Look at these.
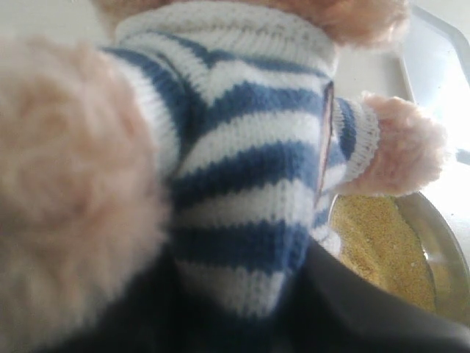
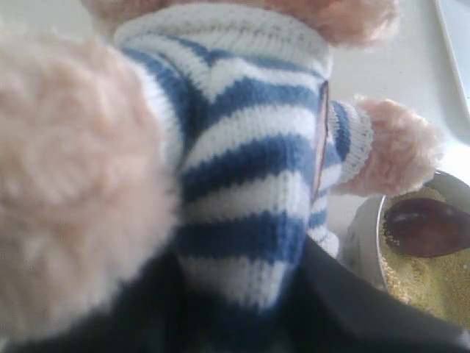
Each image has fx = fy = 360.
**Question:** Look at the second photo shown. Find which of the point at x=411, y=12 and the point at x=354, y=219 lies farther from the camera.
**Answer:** the point at x=411, y=12

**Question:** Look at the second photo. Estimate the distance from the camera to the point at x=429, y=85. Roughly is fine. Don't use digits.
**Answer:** forty-two centimetres

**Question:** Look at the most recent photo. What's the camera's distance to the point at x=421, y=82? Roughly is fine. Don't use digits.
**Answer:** forty-two centimetres

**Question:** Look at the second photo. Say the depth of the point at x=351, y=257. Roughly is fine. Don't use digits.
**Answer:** twenty-three centimetres

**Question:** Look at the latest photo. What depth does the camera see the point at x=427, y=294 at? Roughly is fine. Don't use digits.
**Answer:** twenty-four centimetres

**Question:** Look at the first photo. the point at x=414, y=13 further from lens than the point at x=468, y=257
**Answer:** yes

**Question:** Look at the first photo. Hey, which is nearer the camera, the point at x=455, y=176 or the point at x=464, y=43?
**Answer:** the point at x=455, y=176

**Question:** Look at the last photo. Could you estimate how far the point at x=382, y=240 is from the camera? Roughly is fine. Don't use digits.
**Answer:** twenty-five centimetres

